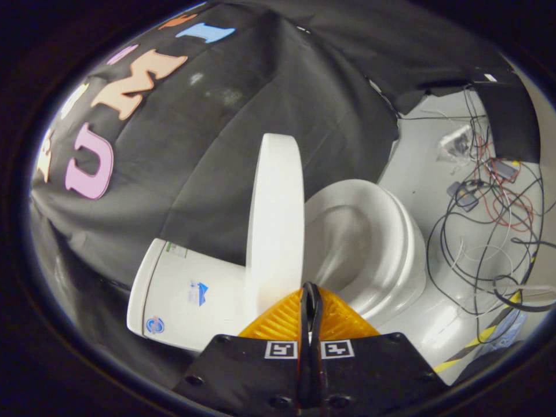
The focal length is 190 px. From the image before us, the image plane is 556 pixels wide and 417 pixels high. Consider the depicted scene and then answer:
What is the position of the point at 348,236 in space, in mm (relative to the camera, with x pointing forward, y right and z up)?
(328, 128, -58)

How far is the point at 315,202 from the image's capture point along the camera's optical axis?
1.369 ft

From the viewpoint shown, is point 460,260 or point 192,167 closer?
point 460,260

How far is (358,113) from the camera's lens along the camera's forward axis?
2.284 feet

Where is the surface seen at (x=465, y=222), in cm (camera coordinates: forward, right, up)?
(36.0, 55.9, -4.0)

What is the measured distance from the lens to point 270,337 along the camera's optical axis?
75 millimetres

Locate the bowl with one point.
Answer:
[342,243]

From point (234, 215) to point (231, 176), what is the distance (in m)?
0.166

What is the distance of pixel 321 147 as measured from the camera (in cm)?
72.2

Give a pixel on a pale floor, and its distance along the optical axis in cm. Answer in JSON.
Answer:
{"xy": [429, 168], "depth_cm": 55.6}

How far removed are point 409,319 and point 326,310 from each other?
550 mm

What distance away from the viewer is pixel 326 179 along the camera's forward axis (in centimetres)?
75.8

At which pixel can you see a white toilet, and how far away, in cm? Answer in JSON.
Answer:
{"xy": [365, 249], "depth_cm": 26.7}

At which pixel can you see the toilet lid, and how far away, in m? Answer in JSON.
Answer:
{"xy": [275, 220], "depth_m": 0.138}

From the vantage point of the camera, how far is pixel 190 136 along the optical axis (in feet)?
1.918

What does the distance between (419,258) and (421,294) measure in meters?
0.352

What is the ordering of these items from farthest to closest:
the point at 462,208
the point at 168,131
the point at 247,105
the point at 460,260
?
the point at 247,105 > the point at 168,131 > the point at 462,208 > the point at 460,260

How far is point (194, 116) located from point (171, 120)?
0.090m

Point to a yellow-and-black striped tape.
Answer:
(487, 333)

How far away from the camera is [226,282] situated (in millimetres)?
476

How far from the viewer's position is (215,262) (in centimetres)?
52.0

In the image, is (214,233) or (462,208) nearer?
(462,208)

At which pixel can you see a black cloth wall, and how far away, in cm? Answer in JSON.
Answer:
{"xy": [284, 87], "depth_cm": 62.5}
